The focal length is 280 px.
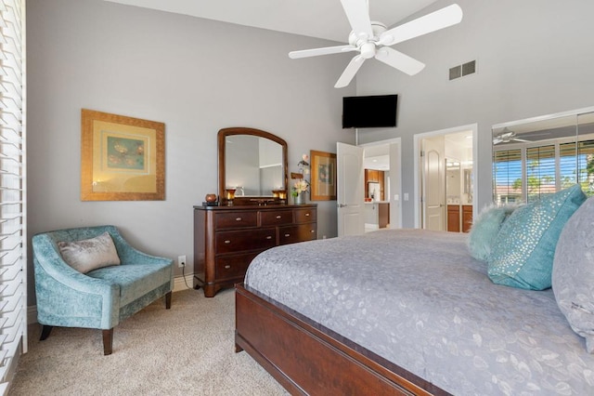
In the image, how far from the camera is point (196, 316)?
2.53 meters

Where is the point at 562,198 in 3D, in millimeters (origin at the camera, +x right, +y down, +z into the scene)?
(930, 2, 984)

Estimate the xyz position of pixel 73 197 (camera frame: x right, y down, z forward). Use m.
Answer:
(-2.09, 0.00, 2.63)

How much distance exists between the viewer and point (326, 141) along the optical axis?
15.5ft

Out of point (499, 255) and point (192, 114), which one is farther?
point (192, 114)

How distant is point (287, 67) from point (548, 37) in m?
3.11

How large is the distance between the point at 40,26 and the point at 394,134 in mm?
4437

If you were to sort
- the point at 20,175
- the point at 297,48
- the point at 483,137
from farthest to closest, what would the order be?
the point at 297,48
the point at 483,137
the point at 20,175

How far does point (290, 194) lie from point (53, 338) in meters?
2.92

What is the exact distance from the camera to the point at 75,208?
8.65 feet

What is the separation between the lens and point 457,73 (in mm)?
3840

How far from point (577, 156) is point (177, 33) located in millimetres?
4547

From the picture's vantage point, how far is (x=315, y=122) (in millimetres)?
4566

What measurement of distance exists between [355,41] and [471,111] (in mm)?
2375

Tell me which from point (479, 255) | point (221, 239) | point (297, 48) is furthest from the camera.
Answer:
point (297, 48)

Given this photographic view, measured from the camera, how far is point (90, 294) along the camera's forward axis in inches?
75.6

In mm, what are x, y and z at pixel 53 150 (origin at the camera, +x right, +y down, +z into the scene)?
(-2190, -430, 2527)

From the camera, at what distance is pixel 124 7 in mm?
2904

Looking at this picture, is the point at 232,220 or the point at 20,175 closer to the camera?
the point at 20,175

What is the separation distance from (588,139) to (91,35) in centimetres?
505

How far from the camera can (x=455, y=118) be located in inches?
153

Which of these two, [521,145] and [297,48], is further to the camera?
[297,48]

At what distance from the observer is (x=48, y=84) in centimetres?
252
